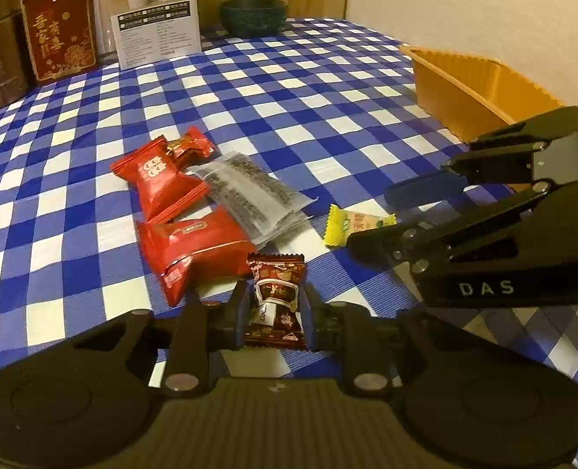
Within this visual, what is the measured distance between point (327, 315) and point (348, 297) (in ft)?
0.243

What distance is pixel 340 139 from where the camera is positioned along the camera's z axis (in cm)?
28.3

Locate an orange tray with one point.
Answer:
(471, 84)

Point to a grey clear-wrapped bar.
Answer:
(250, 193)

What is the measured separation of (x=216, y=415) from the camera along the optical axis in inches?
2.08

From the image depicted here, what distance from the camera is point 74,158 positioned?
246mm

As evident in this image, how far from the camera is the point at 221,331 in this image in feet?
0.328

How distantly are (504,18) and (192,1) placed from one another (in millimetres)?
502

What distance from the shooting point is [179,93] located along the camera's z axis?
1.107 feet

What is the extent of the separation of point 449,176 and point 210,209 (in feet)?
0.507

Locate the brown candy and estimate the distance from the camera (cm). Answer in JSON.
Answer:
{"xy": [276, 296], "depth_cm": 15.2}

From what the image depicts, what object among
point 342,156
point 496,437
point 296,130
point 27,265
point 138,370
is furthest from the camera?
point 296,130

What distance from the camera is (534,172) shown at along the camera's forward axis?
0.111m

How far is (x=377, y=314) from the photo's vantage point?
170 mm

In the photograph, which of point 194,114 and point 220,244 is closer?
point 220,244

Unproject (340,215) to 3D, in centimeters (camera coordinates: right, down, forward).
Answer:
(3.3, -1.2, 20.6)

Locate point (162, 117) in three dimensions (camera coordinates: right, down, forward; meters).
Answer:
(-0.131, -0.120, 0.301)

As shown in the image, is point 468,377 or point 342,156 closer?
point 468,377

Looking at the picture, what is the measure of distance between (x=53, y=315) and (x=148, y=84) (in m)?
0.323

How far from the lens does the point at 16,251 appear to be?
0.562 feet
